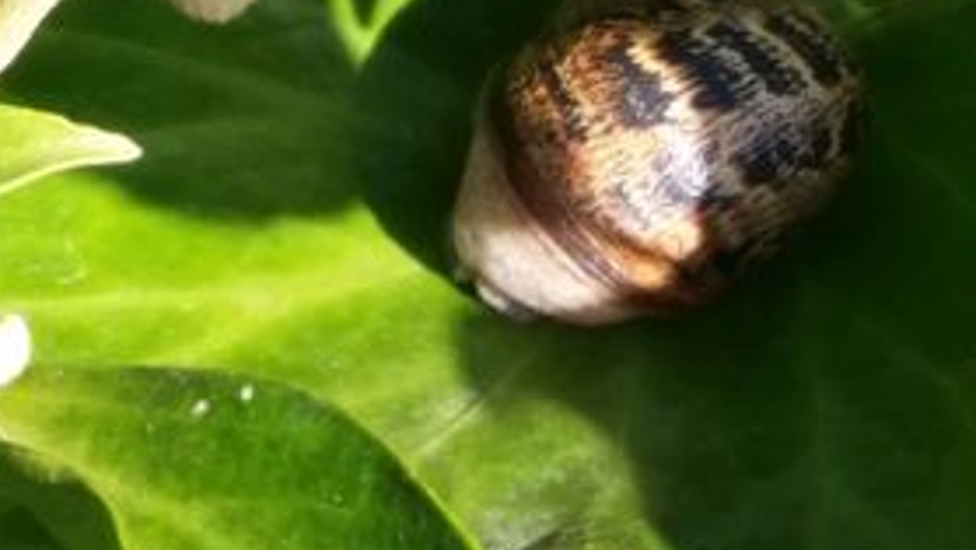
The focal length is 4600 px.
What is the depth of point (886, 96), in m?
0.342
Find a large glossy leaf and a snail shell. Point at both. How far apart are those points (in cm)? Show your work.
Large glossy leaf: pixel (627, 432), depth ≈ 32.7 cm
Snail shell: pixel (652, 141), depth ≈ 33.8 cm
Offset in the image plane ≈ 2.1 cm
Depth offset = 33.8 - 32.7 = 1.1 cm
Distance = √(offset in the image plane² + depth offset²) = √(2.1² + 1.1²) = 2.4 cm
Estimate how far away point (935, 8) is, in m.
0.337
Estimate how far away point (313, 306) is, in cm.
32.9
